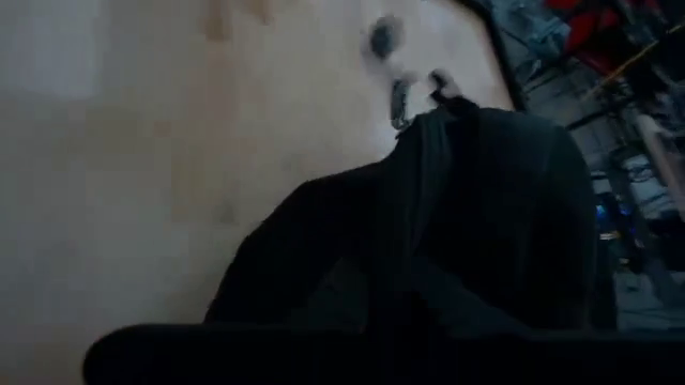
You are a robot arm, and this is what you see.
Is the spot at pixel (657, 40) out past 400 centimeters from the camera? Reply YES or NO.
NO
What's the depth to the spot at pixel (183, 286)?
around 21.2 centimeters
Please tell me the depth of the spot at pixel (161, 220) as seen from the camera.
around 21.7 centimeters
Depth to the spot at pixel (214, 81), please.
around 27.7 centimeters
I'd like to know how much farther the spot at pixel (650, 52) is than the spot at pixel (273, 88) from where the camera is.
around 170.9 centimeters
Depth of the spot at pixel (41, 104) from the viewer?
around 20.0 centimeters
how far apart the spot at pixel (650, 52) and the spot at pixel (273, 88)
around 262.6 centimeters
